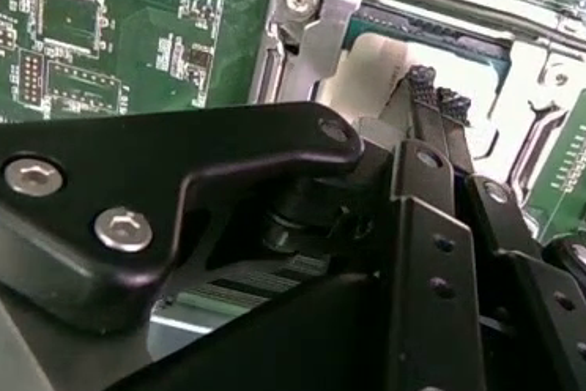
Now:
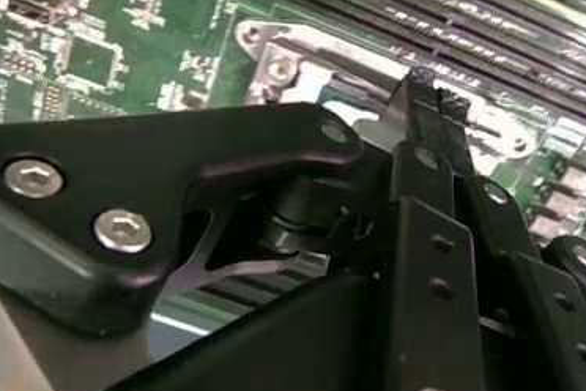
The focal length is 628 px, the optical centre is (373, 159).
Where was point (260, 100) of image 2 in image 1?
[278, 43]
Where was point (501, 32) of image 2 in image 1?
out of view
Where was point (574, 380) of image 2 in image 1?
on the gripper
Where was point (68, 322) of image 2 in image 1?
on the gripper
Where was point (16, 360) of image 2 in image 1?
on the gripper
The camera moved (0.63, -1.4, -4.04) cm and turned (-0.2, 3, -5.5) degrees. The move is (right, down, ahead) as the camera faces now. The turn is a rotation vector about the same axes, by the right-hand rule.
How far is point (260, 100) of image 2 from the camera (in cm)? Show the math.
Match in image 1: (278, 43)
Lens distortion: small
Corrected for the turn = (278, 43) rotated by (0.2, -3, 5.5) degrees = (256, 29)
Shift in y = 29 - 100 = -71 px
Pixels from centre = 29 - 159 = -130 px
Depth = (focal length * move down - pixels from centre * move ahead) / shift = (628 * (-1.4) - (-130) * (-4.04)) / (-71) = (-879.2 - 525.2) / (-71) = -1404.4 / (-71) = 19.8 cm
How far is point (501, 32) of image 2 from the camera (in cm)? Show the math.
Match in image 1: out of view, so can't triangulate
Estimated depth ~ 18.8 cm
